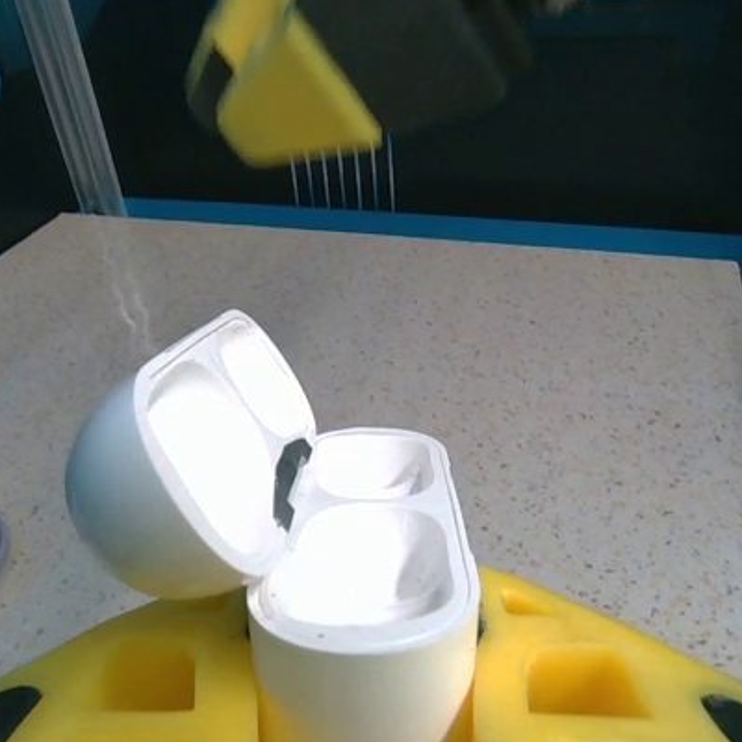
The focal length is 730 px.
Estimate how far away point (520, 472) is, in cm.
42.9
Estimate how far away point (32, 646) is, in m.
0.36
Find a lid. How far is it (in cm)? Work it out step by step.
Position in the image: (223, 414)
Edges: (168, 351), (286, 528)
Size in pixels = sqrt((286 - 168)^2 + (528 - 351)^2) = 213 px
Physical size ≈ 2.1 cm
Distance from the camera = focal length * physical size / size in pixels = 730 * 2.1 / 213 = 7.2 cm
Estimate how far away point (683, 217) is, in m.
0.67
